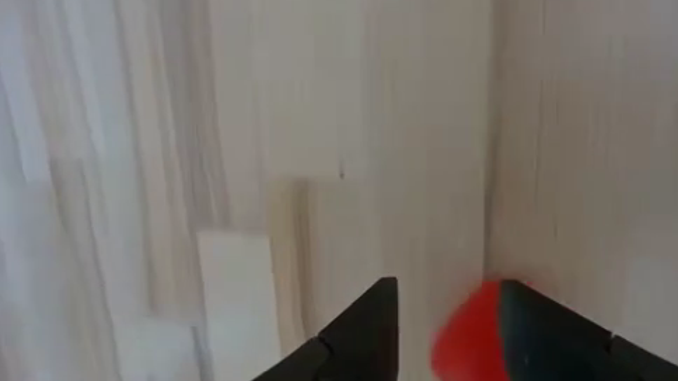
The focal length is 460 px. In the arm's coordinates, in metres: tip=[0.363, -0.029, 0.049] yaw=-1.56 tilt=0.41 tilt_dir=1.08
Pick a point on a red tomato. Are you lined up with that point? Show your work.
Red tomato: pixel (467, 352)
Where the gripper would land: (495, 251)
Error right in the image ≈ -0.006 m
Error up in the image ≈ -0.033 m
Image right, in the arm's axes = (cos(yaw), sin(yaw)) = (cos(-1.56), sin(-1.56)) = (0.011, -1.000)
Image up, in the arm's axes = (-sin(yaw), cos(yaw)) = (1.000, 0.011)
Move = error right × image right + error up × image up = -0.006 × (0.011, -1.000) + (-0.033) × (1.000, 0.011) = (-0.033, 0.006) m
Goal = tip + move = (0.363, -0.029) + (-0.033, 0.006) = (0.330, -0.023) m
Length of the move = √((-0.033)² + 0.006²) = 0.034 m
Lined up (within 0.02 m)? 0.034 ≥ 0.02, so no
